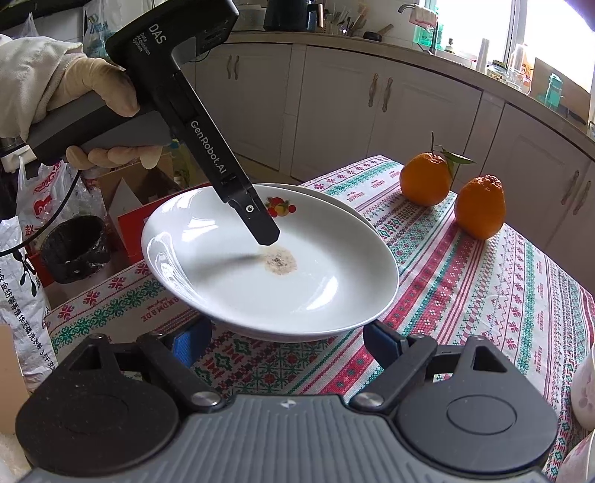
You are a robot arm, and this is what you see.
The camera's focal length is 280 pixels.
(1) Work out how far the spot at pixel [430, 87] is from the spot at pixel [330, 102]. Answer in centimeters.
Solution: 44.0 centimeters
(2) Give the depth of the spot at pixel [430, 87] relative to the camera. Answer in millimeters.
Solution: 757 millimeters
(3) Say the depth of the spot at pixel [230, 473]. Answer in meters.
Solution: 0.035 meters
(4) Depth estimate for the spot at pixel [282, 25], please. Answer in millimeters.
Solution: 966 millimeters
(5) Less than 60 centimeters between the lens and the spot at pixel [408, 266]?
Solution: yes
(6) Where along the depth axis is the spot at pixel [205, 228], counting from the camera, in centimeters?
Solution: 19.2 centimeters
